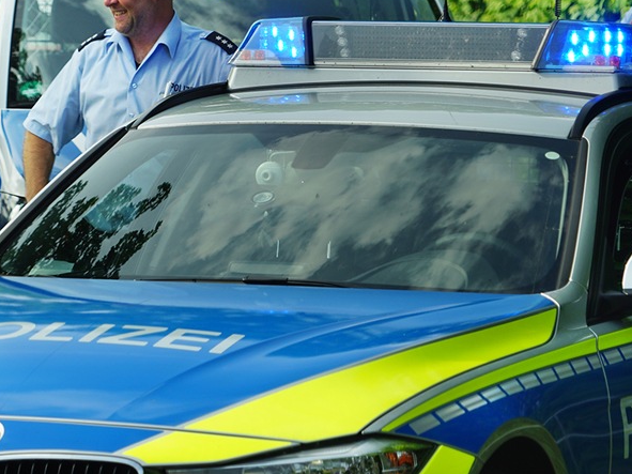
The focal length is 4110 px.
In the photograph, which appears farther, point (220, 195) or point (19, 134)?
point (19, 134)

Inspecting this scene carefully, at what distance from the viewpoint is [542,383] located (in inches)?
337

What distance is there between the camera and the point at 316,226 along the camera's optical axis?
10.0 meters

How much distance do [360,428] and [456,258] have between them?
1.95 m

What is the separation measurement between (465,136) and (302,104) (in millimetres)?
835

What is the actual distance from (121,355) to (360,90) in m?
3.05

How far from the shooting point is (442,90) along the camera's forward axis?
11176 mm

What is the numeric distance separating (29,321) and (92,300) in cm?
46

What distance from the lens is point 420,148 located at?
33.5 feet

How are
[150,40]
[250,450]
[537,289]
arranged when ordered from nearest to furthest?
[250,450] < [537,289] < [150,40]

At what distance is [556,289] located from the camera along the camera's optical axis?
9.29 metres

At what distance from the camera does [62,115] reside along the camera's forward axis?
1410cm

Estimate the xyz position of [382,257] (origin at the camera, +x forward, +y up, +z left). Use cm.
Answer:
(971, -5, -16)

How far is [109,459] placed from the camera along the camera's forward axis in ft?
24.9

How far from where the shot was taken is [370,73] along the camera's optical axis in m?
11.7

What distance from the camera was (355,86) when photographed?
11.5m

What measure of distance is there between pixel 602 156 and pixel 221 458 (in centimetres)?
255

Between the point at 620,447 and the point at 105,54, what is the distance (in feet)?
17.7

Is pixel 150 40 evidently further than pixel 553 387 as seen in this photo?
Yes

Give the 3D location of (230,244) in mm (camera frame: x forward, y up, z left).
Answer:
(10163, -19, 211)

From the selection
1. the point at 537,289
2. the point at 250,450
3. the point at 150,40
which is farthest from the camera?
the point at 150,40

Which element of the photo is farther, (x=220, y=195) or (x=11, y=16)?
(x=11, y=16)

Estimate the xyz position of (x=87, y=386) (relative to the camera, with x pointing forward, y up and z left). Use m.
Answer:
(8.02, -0.29, 0.45)
